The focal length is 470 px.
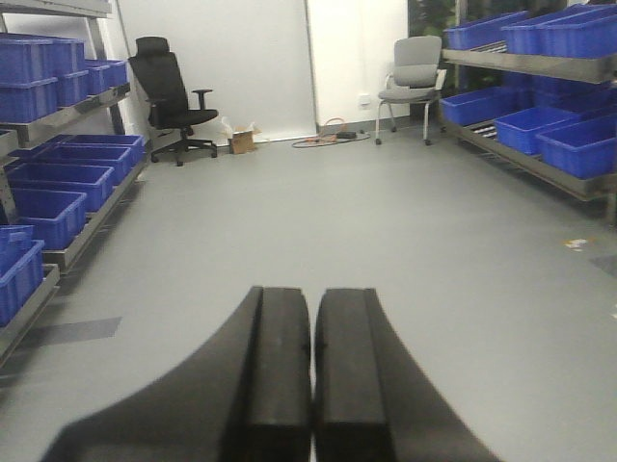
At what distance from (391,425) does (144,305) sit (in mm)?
2119

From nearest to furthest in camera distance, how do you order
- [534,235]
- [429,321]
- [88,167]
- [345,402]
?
[345,402], [429,321], [534,235], [88,167]

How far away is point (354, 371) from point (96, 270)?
256.9cm

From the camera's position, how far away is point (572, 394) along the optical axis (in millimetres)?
1260

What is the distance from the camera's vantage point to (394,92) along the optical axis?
4.335 meters

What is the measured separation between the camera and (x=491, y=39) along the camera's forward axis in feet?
11.292

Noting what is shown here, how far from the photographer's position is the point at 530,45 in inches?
101.46

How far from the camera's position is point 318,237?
255.6 centimetres

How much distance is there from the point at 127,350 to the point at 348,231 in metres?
1.291

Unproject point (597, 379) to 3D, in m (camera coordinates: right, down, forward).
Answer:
(0.818, 0.464, 1.296)

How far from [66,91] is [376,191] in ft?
6.230

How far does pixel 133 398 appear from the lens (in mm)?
84

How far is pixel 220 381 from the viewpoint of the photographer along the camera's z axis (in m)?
0.079

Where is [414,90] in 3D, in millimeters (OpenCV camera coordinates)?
(1066, -1073, 4313)

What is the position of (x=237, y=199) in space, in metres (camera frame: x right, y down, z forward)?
(-0.406, -0.067, 3.297)

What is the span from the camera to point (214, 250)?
2533mm

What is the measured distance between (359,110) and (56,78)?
3.213 meters

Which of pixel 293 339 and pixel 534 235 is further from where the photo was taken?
pixel 534 235

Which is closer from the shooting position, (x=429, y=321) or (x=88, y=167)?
(x=429, y=321)

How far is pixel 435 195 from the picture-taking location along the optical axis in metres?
2.905

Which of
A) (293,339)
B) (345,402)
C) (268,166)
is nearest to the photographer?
(345,402)

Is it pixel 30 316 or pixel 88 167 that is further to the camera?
pixel 88 167

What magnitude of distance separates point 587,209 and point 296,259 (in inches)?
59.55
